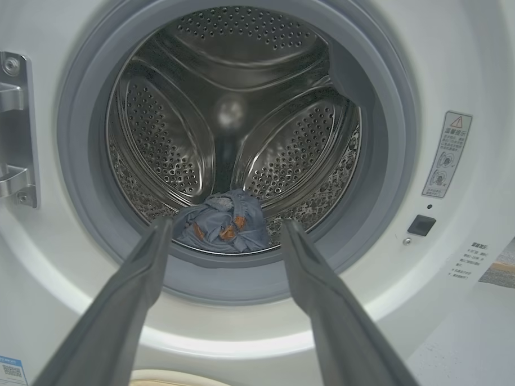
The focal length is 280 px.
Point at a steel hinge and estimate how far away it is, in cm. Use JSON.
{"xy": [3, 102], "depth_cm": 20.2}
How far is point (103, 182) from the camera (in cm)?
28.6
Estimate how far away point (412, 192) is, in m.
0.267
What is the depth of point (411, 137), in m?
0.237
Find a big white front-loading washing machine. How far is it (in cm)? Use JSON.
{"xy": [390, 114], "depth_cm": 22.6}
